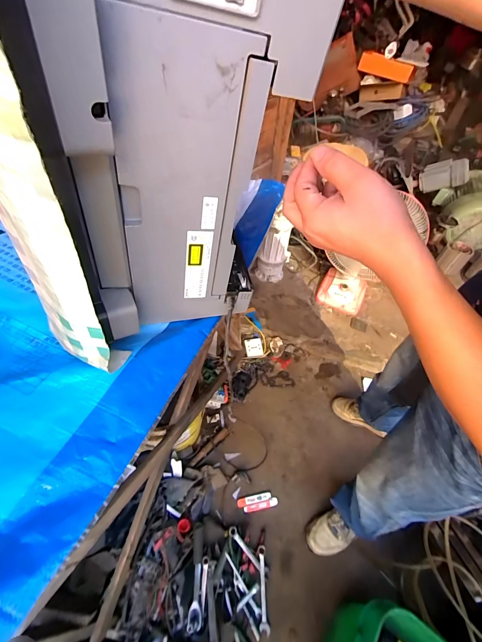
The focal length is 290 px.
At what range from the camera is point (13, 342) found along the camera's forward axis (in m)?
0.399

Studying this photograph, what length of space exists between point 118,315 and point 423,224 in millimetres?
1227

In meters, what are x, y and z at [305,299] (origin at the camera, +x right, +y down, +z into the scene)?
(0.356, -0.116, 1.577)

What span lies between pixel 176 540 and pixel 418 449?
0.763 m

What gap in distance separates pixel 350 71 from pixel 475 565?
106.14 inches

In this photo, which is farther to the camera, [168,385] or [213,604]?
[213,604]

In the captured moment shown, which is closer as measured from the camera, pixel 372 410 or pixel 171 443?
pixel 171 443

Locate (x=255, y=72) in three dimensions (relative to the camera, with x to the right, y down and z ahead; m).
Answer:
(0.012, -0.200, 0.230)

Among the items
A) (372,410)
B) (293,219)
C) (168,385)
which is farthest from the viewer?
(372,410)

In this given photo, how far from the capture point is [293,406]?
4.038 ft

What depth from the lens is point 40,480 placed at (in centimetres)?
29.0

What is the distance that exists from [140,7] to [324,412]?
1.256 m

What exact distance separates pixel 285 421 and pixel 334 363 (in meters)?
0.407

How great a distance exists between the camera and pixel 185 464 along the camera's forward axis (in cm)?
102.5

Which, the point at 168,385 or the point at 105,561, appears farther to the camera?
the point at 105,561

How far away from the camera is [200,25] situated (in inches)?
7.97

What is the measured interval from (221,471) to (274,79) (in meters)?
1.104

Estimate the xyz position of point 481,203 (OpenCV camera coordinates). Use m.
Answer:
(1.455, -0.712, 1.733)

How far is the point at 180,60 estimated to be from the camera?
0.703 feet

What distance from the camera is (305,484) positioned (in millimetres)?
1124

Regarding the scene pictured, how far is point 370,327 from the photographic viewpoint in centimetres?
147.7

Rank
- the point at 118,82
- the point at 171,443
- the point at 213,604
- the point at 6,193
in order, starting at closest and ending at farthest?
the point at 6,193 → the point at 118,82 → the point at 171,443 → the point at 213,604

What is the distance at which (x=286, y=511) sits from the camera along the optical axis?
3.411ft
